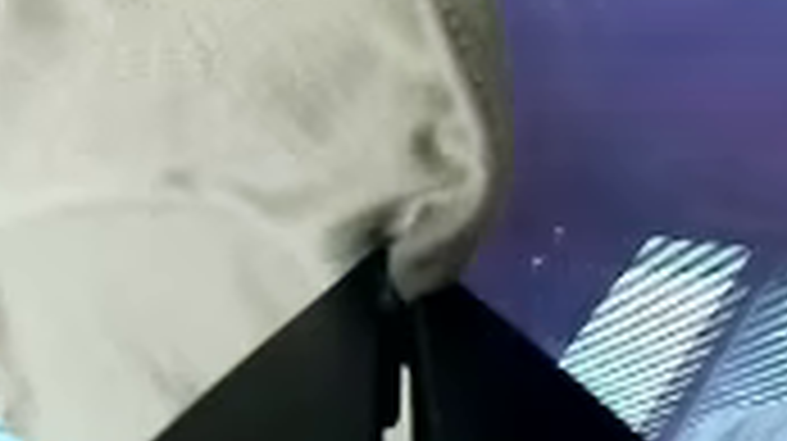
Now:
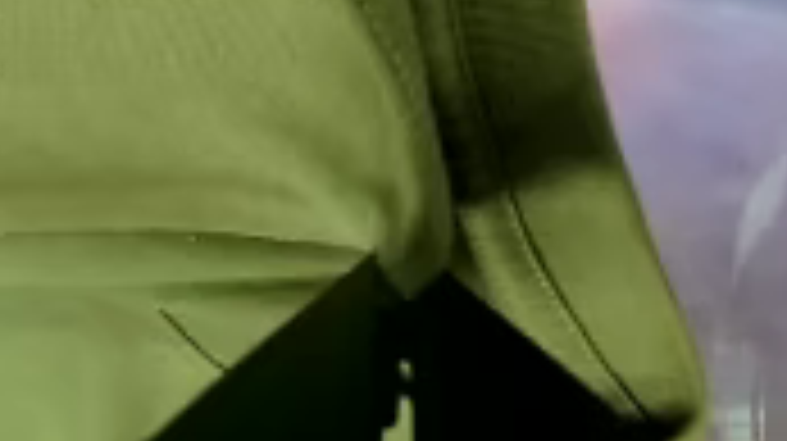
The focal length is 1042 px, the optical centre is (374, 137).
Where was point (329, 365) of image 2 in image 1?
on the gripper
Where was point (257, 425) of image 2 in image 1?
on the gripper
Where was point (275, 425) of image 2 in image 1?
on the gripper
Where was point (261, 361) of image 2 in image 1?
on the gripper
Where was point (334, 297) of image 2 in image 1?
on the gripper
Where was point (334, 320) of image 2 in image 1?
on the gripper
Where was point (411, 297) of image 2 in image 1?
on the gripper
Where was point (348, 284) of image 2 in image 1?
on the gripper
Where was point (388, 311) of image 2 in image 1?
on the gripper
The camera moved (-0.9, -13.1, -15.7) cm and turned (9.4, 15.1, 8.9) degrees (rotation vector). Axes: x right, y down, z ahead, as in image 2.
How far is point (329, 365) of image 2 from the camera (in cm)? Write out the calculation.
Same point in image 1: it moves with the camera, so can't triangulate
Estimated depth ≈ 12.1 cm
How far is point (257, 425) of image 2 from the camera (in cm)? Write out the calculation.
Same point in image 1: it moves with the camera, so can't triangulate
Estimated depth ≈ 10.6 cm
